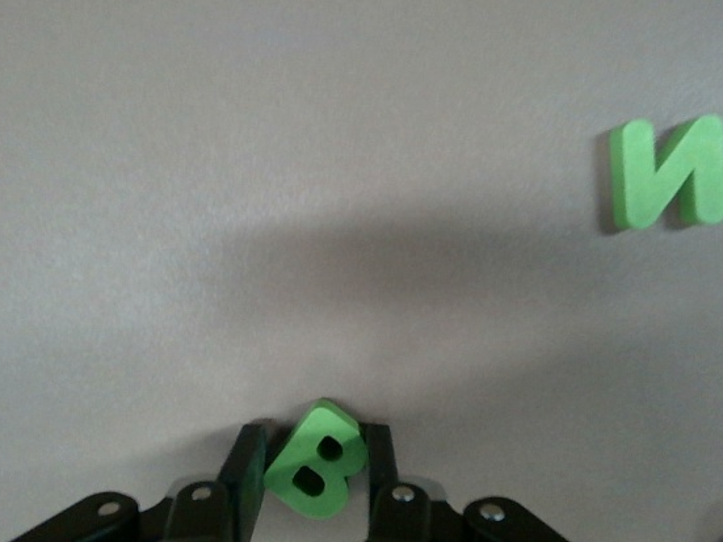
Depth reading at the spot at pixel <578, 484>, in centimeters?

Estimated at 15.9cm.

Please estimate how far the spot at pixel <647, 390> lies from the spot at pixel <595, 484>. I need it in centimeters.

Approximately 3.4cm.

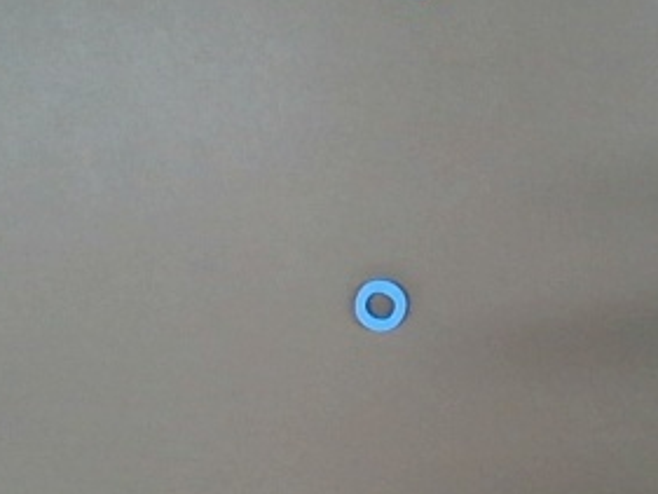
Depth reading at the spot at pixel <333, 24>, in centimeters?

Estimated at 55.6cm.

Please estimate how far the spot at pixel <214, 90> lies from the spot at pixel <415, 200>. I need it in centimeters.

Approximately 14.0cm.

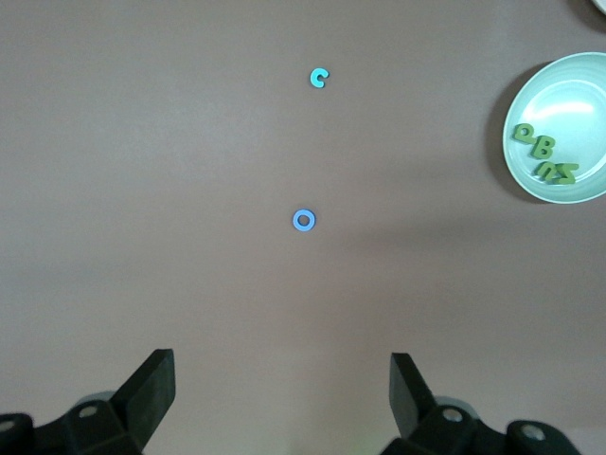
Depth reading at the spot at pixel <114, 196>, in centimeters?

Estimated at 55.3cm.

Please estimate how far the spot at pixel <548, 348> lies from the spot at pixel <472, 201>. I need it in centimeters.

Approximately 28.5cm.

